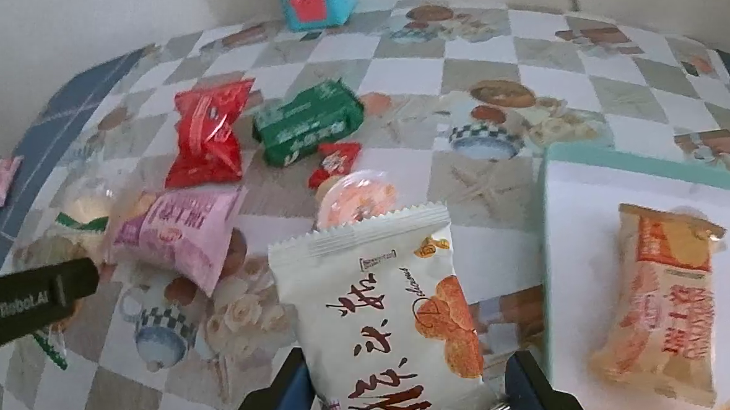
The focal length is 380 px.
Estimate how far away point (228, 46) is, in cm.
38.0
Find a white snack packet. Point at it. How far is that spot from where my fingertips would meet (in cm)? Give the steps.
Where the fingertips would meet: pixel (410, 359), depth ≈ 12.9 cm
White snack packet: pixel (384, 320), depth ≈ 11.1 cm
Ahead = object depth - fingertip depth = 11.1 - 12.9 = -1.8 cm
Right of the fingertips ≈ -0.8 cm
Down from the fingertips ≈ -1.7 cm
Total distance = sqrt(ahead^2 + right^2 + down^2) = sqrt((-1.8)^2 + (-0.8)^2 + (-1.7)^2) = 2.6 cm
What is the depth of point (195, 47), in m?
0.396
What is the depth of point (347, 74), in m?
0.310
